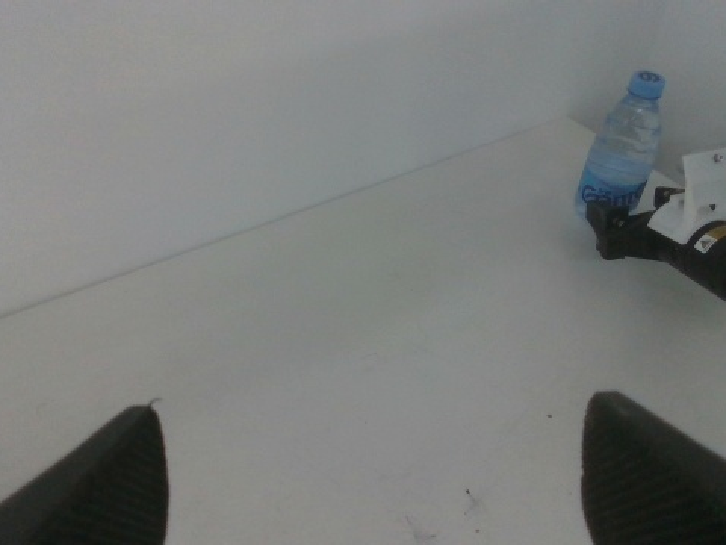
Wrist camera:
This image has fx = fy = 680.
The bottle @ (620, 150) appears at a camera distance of 26.9 inches.
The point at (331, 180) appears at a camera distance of 29.8 inches.
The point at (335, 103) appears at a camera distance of 27.2 inches.
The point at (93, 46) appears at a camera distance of 20.6 inches.
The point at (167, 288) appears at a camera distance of 26.1 inches.
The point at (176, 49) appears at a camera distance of 22.1 inches.
